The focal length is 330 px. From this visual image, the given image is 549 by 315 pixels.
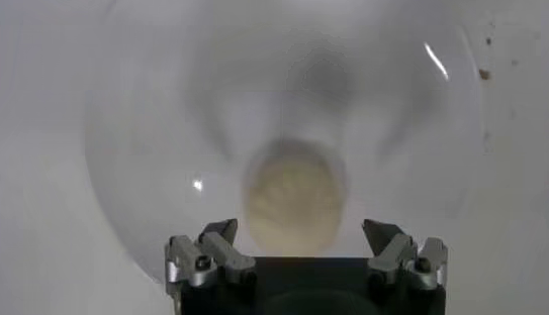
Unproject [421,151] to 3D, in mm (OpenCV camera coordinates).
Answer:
(127, -5, 282)

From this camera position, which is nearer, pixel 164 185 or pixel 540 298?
pixel 164 185

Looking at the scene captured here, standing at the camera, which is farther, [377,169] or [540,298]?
[540,298]

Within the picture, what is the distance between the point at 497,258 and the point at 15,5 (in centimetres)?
46.6

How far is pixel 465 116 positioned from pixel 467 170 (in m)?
0.05

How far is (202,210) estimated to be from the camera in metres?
0.28

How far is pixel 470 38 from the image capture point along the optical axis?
0.28 meters

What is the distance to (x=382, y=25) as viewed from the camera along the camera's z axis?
0.27 metres

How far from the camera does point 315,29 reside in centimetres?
26.5

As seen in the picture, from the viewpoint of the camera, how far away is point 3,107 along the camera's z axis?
10.41 inches

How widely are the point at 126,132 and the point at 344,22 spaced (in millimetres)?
196

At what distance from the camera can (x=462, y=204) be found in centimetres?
29.2

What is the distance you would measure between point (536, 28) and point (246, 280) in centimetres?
33.1

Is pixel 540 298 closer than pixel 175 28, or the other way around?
pixel 175 28

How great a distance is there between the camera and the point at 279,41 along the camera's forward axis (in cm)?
26.4

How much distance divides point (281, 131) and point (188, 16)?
0.378ft

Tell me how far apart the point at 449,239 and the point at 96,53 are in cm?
34.0

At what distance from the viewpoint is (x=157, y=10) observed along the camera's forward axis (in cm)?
24.9

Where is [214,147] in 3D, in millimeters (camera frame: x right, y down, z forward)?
(-48, -8, 271)

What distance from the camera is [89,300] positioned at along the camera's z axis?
0.941 ft

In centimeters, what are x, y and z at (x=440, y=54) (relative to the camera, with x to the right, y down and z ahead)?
(14.1, -8.8, 27.2)
